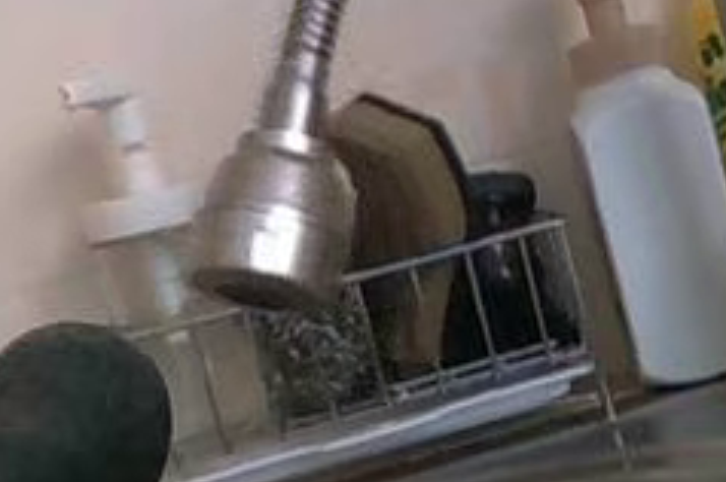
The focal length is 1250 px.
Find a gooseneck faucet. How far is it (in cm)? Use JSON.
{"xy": [273, 227], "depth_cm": 30.7}
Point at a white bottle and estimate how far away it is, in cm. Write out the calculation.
Position in the image: (639, 120)
Endpoints: (589, 177), (715, 143)
Apparent size = √((715 − 589)² + (177 − 143)²) = 131 px
True size ≈ 5.3 cm
Depth = focal length × true size / apparent size = 1250 × 5.3 / 131 = 50.6 cm
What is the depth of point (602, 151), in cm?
51.2
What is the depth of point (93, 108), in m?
0.503
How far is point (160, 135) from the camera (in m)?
0.556
